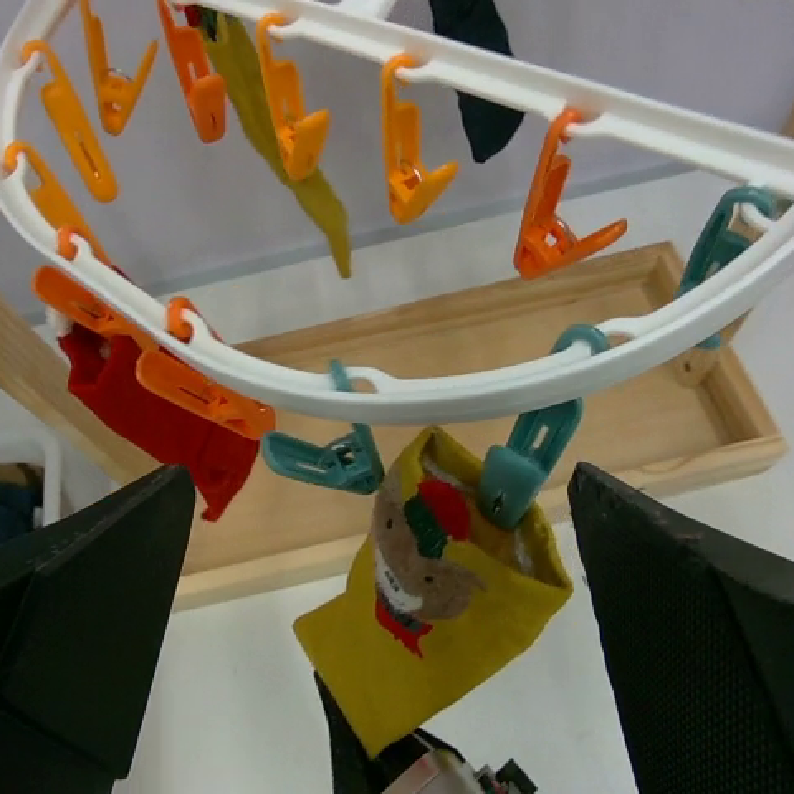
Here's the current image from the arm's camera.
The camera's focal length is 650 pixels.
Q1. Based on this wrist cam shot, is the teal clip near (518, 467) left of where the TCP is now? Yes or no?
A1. no

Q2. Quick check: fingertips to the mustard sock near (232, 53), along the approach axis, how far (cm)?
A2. 21.0 centimeters

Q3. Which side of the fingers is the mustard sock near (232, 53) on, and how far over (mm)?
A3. 63 millimeters to the left

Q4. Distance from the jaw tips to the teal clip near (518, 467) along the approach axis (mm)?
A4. 20 millimeters

